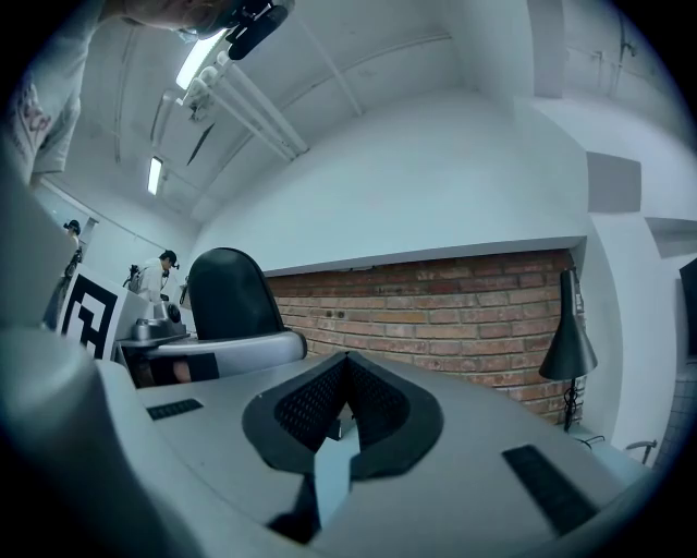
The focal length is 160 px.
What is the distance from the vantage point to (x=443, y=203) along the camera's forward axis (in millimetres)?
601

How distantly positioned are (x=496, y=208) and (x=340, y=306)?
2.641 feet

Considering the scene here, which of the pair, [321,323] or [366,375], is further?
[321,323]

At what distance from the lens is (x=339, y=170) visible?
3.504 ft

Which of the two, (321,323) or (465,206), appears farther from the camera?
(321,323)

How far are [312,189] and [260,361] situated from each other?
4.226 feet

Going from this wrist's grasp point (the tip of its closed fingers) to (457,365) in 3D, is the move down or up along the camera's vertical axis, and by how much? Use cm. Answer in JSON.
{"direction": "down", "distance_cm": 27.2}

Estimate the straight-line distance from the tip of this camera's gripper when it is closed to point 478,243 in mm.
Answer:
619

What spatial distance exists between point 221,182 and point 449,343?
3.338m

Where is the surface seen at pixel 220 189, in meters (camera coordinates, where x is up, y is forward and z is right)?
(1.441, 2.172, -2.147)

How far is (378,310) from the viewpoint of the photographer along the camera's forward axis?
71.3 cm

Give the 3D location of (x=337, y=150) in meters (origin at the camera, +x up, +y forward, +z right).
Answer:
(1.049, 1.202, -0.099)

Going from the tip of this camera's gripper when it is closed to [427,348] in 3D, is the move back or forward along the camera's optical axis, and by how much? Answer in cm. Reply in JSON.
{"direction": "forward", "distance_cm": 45.7}

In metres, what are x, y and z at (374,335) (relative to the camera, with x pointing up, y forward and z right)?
(-0.259, 0.683, 0.109)

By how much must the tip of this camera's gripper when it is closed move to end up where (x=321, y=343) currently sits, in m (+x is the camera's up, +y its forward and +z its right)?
(-0.294, 0.686, -0.129)

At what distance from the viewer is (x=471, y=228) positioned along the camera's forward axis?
51.5 centimetres

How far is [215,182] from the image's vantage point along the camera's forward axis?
6.698ft

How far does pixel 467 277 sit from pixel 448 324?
0.201 metres

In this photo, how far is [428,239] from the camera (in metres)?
0.587

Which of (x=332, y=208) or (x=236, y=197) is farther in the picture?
(x=236, y=197)

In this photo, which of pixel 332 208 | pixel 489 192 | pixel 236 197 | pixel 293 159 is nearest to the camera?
pixel 489 192

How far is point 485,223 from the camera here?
490 millimetres

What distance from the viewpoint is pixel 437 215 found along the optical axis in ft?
1.969

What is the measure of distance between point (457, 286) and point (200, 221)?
467.0 centimetres

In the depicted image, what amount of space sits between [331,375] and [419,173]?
0.918m

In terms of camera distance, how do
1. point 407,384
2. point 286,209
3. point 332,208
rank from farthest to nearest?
point 286,209 > point 332,208 > point 407,384

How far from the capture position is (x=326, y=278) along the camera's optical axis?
3.038ft
